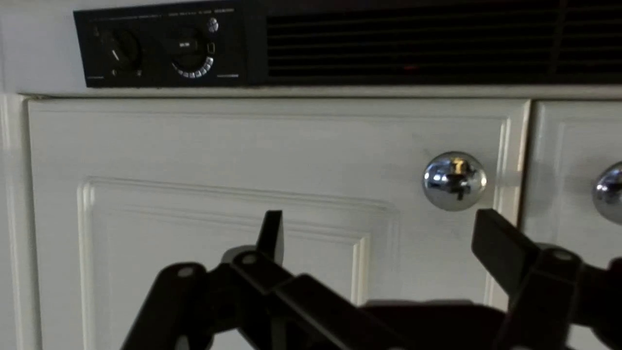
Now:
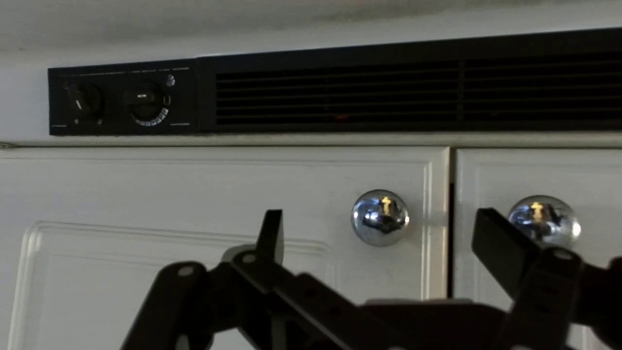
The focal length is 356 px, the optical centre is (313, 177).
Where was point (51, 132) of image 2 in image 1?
[88, 84]
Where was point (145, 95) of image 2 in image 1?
[188, 44]
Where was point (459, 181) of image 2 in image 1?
[539, 138]
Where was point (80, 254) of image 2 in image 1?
[136, 208]
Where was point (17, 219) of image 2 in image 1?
[67, 173]
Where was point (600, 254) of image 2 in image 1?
out of view
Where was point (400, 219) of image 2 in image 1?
[471, 181]
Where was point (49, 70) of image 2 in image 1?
[75, 13]
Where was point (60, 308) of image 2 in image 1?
[124, 258]
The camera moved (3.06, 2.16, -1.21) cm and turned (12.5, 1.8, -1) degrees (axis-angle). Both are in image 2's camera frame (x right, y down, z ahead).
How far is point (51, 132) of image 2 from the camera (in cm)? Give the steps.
In image 1: (88, 84)
Lens distortion: small
Without the rotation = (88, 84) rotated by (-12.5, -1.8, 1) degrees = (81, 159)
Shift in x = 81 - 51 = 30 px
Pixels from centre = 81 - 313 = -232 px
Depth = (focal length · move right - pixels from centre · move ahead) / shift = (356 · 3.06 - (-232) · (-1.21)) / 30 = (1089.36 - 280.72) / 30 = 808.64 / 30 = 27.0 cm
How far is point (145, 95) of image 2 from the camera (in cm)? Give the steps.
In image 1: (188, 44)
Lens distortion: small
Without the rotation = (188, 44) rotated by (-12.5, -1.8, 1) degrees = (184, 124)
Shift in x = 184 - 145 = 39 px
Pixels from centre = 184 - 313 = -129 px
Depth = (focal length · move right - pixels from centre · move ahead) / shift = (356 · 3.06 - (-129) · (-1.21)) / 39 = (1089.36 - 156.09) / 39 = 933.27 / 39 = 23.9 cm
